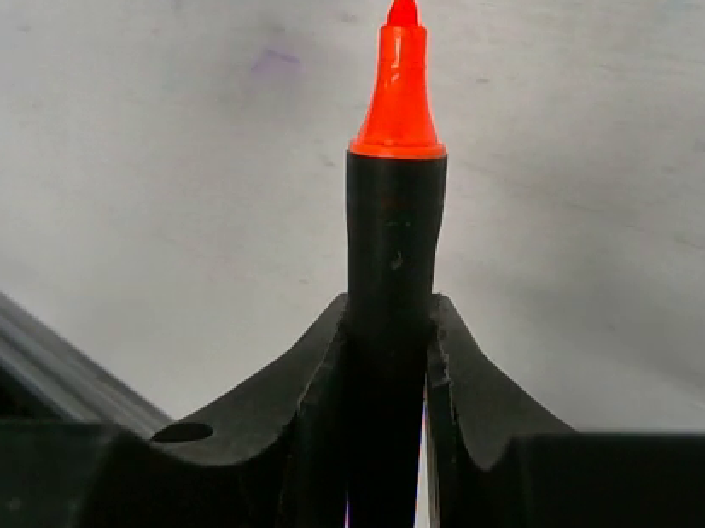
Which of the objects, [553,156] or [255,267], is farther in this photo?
[255,267]

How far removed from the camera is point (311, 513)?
7.9cm

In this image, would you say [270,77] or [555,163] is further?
[270,77]

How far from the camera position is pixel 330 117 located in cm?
25.6

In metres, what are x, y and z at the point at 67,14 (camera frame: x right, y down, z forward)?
(-0.151, -0.133, 0.366)

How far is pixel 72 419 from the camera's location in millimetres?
443

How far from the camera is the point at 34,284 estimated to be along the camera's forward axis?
43.9 centimetres

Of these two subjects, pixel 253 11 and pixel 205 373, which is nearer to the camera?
pixel 253 11

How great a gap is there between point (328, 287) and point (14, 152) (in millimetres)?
266

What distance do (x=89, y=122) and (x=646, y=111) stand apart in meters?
0.293

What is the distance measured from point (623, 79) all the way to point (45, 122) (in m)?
0.335

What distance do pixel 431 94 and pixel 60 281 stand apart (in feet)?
0.934

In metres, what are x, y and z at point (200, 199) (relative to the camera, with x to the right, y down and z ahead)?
(-0.069, -0.030, 0.315)

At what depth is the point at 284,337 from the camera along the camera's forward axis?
292 mm

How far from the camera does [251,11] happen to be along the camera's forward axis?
0.274 metres

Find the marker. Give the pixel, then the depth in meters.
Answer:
[393, 330], 0.113 meters

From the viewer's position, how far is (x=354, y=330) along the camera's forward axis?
0.117 meters

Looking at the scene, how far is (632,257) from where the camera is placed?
0.615 feet
